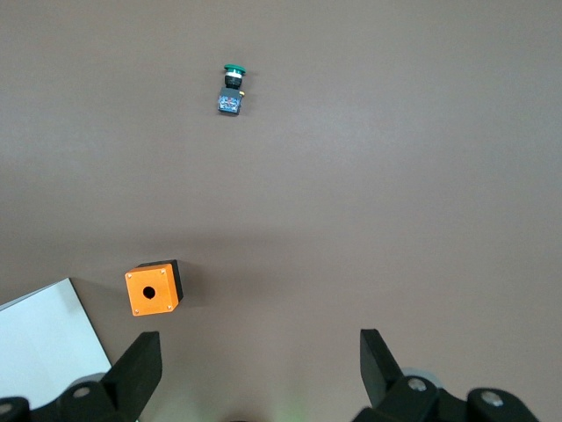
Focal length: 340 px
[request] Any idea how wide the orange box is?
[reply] 0.088m
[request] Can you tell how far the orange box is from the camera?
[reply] 0.582m
